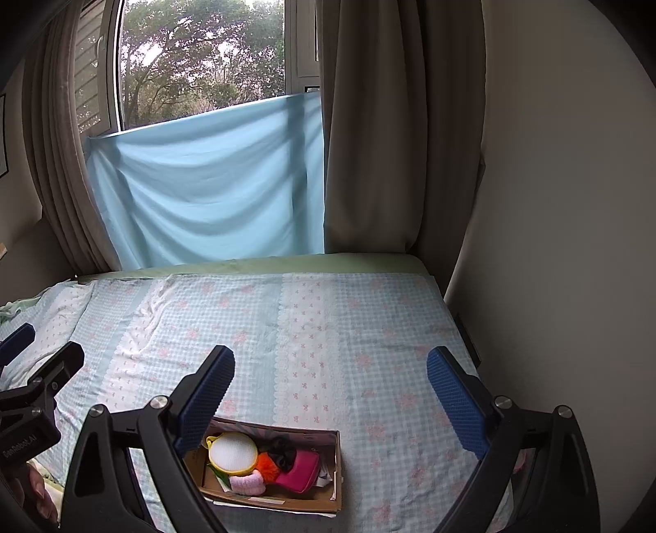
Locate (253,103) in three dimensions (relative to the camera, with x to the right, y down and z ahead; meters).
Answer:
(-0.289, -0.682, 0.766)

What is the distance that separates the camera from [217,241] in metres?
1.128

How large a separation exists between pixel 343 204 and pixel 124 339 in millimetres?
922

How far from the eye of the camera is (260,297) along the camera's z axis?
2.618 ft

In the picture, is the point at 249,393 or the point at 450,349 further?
the point at 450,349

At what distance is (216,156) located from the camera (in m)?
0.880

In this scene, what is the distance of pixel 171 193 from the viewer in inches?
37.17

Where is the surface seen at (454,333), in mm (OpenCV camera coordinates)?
(371, 158, 660)

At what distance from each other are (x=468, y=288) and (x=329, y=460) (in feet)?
2.569

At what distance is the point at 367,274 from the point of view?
34.24 inches

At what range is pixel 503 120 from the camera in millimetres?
520

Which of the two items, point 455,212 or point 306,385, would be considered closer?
point 306,385

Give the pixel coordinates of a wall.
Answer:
(553,205)

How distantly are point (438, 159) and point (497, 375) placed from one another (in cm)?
75.6

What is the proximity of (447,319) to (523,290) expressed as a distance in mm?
256

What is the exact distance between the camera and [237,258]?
3.920 feet

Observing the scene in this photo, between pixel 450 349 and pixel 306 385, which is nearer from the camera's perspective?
pixel 306 385

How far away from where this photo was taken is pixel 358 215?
88.8cm
